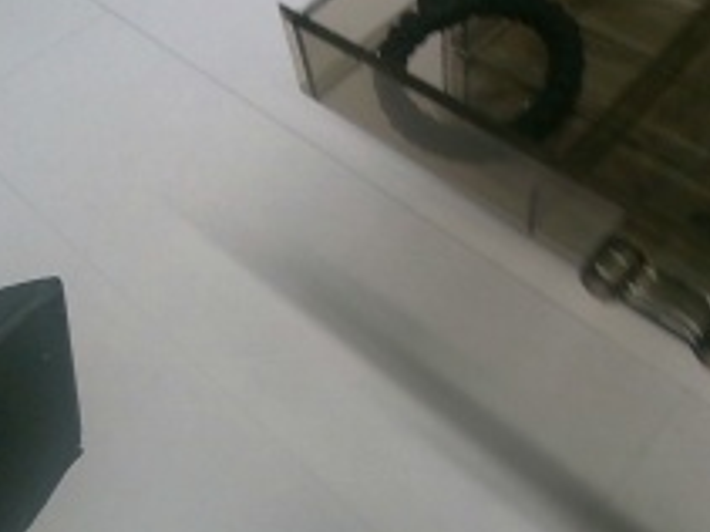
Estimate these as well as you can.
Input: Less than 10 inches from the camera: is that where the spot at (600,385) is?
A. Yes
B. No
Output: A
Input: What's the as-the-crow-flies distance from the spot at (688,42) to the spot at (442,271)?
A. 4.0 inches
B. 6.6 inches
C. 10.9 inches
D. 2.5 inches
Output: A
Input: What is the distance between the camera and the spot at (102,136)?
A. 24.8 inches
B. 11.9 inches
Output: B
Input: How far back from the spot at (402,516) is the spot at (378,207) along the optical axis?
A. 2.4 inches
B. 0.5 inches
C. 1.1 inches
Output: A
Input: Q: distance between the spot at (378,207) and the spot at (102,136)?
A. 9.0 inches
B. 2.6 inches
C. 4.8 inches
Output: C
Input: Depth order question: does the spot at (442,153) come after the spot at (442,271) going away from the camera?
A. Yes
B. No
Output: B
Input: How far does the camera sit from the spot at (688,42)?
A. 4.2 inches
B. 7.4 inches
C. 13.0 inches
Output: B
